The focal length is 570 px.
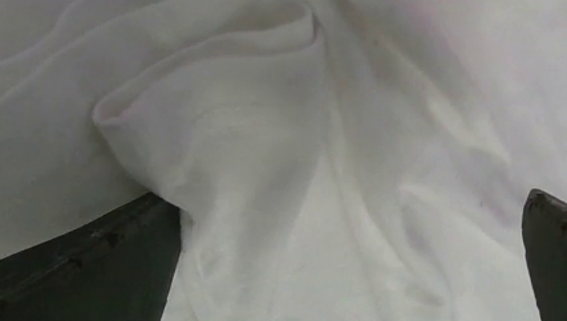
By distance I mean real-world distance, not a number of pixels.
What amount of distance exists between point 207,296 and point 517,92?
0.125 m

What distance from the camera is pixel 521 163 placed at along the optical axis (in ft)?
0.703

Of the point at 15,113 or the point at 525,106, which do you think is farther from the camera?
the point at 525,106

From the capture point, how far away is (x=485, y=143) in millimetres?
196

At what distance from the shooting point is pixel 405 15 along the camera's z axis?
0.524ft

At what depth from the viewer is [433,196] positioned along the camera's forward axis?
19.6cm

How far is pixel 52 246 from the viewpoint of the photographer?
109 millimetres

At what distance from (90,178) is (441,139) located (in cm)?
10.7

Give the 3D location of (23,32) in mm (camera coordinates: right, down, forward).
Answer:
(-54, -27, 123)

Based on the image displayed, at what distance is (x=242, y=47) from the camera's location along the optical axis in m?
0.144

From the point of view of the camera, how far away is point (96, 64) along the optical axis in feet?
0.434

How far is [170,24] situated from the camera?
0.444ft

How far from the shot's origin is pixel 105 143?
14.2cm

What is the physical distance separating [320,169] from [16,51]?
3.40 inches

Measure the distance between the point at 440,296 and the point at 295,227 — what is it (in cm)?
7.8

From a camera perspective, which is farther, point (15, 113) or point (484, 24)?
point (484, 24)

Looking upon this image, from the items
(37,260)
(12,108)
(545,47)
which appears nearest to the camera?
(37,260)

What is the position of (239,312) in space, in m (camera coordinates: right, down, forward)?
(-0.013, 0.045, 0.179)

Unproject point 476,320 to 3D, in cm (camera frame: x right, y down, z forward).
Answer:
(8.0, 6.7, 23.7)

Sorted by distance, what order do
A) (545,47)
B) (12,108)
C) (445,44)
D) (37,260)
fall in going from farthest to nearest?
(545,47) → (445,44) → (12,108) → (37,260)

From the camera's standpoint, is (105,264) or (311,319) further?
(311,319)

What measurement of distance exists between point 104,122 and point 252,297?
7.2 centimetres
